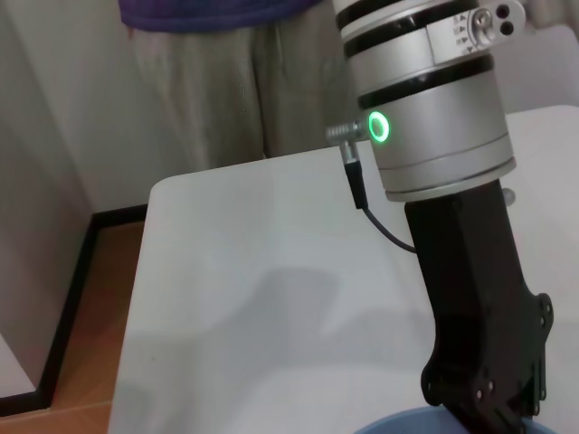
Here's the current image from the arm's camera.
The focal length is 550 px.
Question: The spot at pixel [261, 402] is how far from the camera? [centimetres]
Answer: 41cm.

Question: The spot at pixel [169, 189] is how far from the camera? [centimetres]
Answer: 68cm.

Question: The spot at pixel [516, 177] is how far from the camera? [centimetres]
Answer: 61cm.

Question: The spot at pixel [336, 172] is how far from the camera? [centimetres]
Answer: 66cm.

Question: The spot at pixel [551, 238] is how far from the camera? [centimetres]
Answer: 52cm.

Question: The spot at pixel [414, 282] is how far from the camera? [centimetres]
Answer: 49cm.

